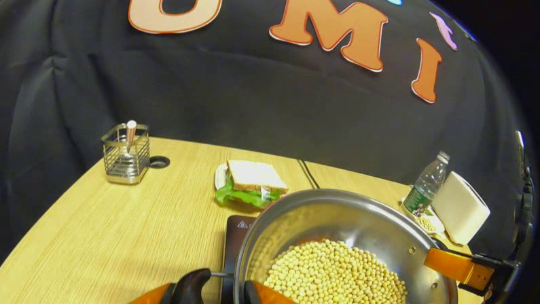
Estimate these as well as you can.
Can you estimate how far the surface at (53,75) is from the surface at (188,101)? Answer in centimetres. Close to 47.8 cm.
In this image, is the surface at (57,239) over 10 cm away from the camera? Yes
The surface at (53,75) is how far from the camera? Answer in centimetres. It's about 38.8 cm away.
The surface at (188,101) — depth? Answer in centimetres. That's 58.2 cm.
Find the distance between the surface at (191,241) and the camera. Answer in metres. The surface at (191,241) sits about 0.261 m away.
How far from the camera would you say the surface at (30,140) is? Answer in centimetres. Its depth is about 32.7 cm.
